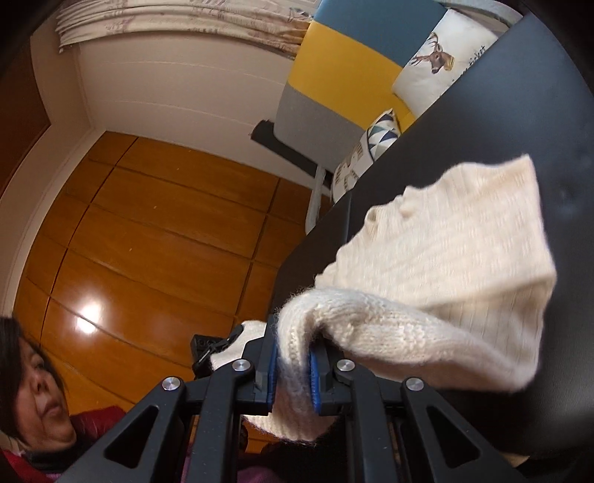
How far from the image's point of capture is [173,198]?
142.9 cm

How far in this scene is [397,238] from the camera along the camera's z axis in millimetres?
344

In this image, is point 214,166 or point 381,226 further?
point 214,166

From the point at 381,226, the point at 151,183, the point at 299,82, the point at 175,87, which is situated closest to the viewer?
the point at 381,226

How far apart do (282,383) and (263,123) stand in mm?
1498

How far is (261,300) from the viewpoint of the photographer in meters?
1.434

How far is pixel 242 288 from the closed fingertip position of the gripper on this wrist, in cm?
133.5

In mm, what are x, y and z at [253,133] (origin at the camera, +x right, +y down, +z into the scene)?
(-253, -813, 1284)

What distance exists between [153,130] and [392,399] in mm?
2150

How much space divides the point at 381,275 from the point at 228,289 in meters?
1.177

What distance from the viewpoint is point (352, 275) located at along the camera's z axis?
1.467 ft

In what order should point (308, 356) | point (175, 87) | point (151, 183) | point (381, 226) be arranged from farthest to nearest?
point (151, 183) → point (175, 87) → point (381, 226) → point (308, 356)

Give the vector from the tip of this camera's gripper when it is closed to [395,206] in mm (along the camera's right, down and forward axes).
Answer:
(181, -131, 238)

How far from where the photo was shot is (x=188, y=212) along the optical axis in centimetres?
143.7

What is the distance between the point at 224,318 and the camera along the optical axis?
51.76 inches

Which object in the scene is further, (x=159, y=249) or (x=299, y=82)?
(x=159, y=249)

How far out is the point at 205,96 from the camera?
1.155m

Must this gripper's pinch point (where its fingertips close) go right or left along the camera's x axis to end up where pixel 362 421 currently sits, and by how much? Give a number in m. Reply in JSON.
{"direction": "right", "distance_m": 0.018}

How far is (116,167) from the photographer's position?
1319 mm

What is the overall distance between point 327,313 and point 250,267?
1413 mm

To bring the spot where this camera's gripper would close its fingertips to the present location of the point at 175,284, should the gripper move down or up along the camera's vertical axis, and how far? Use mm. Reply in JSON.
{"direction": "down", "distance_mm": 117}

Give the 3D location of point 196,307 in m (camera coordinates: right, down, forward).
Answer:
(-0.588, 0.292, 1.279)

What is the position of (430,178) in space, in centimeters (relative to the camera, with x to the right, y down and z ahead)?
(23.2, -13.6, 31.5)

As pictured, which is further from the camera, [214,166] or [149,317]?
[214,166]

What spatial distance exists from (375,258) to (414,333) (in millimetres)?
305

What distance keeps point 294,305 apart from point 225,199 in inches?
63.79

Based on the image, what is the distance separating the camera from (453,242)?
0.225 metres
